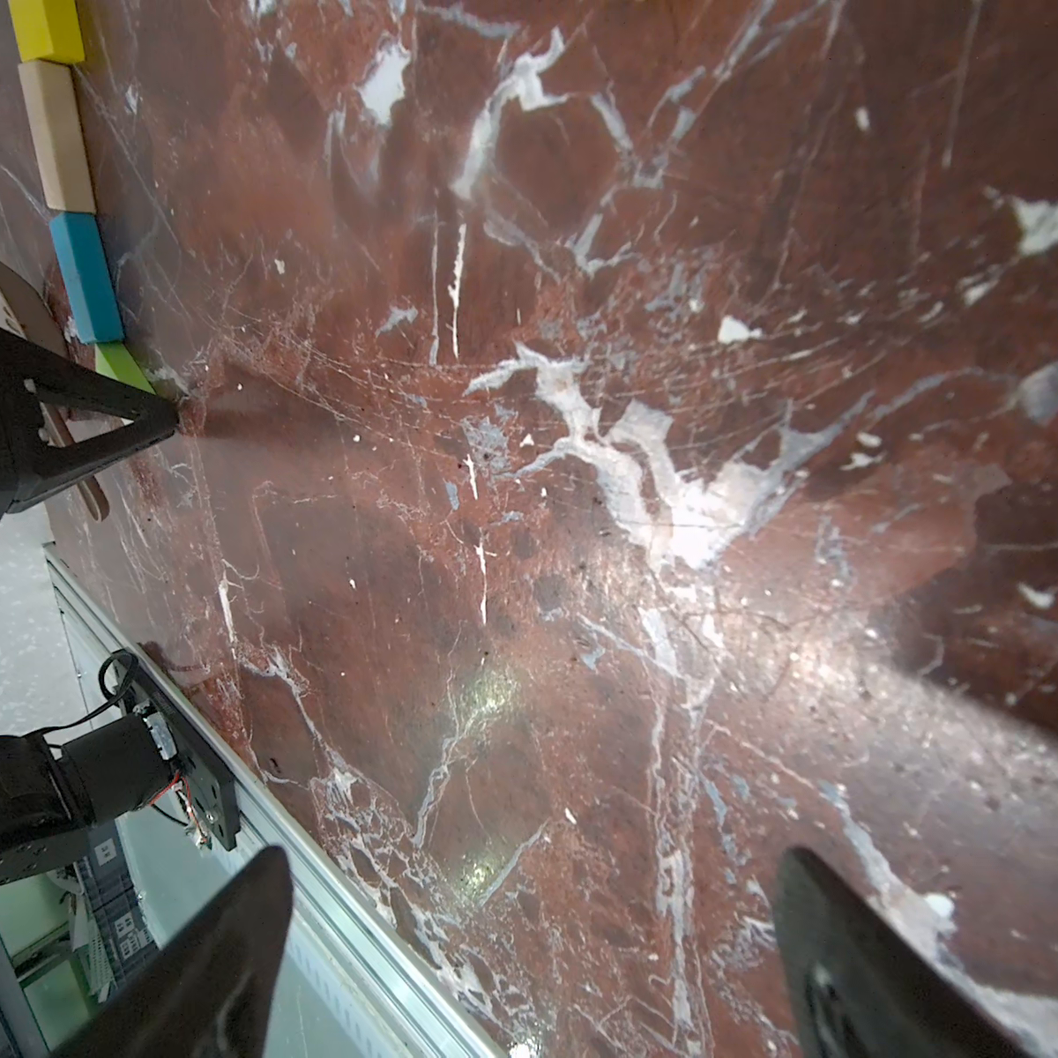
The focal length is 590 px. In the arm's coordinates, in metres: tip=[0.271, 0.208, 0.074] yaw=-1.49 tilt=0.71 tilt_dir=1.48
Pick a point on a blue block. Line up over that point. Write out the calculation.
Blue block: pixel (76, 236)
Where the gripper would land: (715, 679)
Gap right in the image ~ -0.356 m
Gap up in the image ~ 0.107 m
Image right, in the arm's axes = (cos(yaw), sin(yaw)) = (cos(-1.49), sin(-1.49)) = (0.081, -0.997)
Image up, in the arm's axes = (-sin(yaw), cos(yaw)) = (0.997, 0.081)
Move = gap right * image right + gap up * image up = -0.356 * (0.081, -0.997) + 0.107 * (0.997, 0.081) = (0.078, 0.364) m
Goal = tip + move = (0.271, 0.208) + (0.078, 0.364) = (0.349, 0.572) m
Length of the move = sqrt(0.078**2 + 0.364**2) = 0.372 m
Lined up to begin with (within 0.02 m)? 0.372 >= 0.02, so no
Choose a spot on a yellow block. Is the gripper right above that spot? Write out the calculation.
Yellow block: pixel (52, 46)
Where the gripper would land: (715, 679)
Gap right in the image ~ -0.329 m
Gap up in the image ~ 0.180 m
Image right, in the arm's axes = (cos(yaw), sin(yaw)) = (cos(-1.49), sin(-1.49)) = (0.081, -0.997)
Image up, in the arm's axes = (-sin(yaw), cos(yaw)) = (0.997, 0.081)
Move = gap right * image right + gap up * image up = -0.329 * (0.081, -0.997) + 0.180 * (0.997, 0.081) = (0.153, 0.343) m
Goal = tip + move = (0.271, 0.208) + (0.153, 0.343) = (0.424, 0.551) m
Length of the move = sqrt(0.153**2 + 0.343**2) = 0.376 m
Lined up (within 0.02 m)? 0.376 >= 0.02, so no
